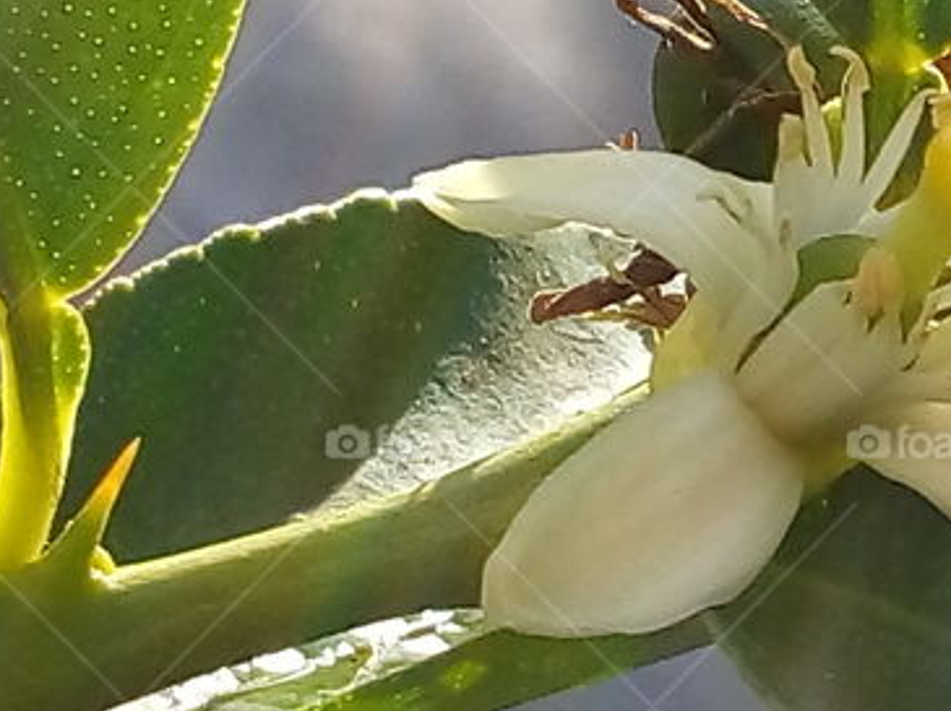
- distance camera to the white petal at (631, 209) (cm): 15.6
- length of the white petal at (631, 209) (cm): 1.6
